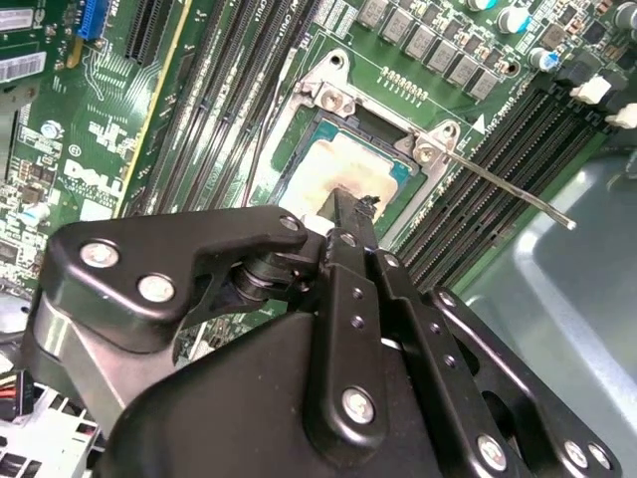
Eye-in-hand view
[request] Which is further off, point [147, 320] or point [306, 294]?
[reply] point [306, 294]
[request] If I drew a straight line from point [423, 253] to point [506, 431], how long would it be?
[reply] 11.1 centimetres
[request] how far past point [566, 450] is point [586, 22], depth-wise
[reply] 6.7 centimetres
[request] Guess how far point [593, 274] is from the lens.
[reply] 15.6 centimetres
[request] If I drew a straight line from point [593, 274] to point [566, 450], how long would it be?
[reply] 10.1 centimetres
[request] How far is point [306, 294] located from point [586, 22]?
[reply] 14.7 centimetres
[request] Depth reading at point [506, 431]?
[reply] 9.4 centimetres
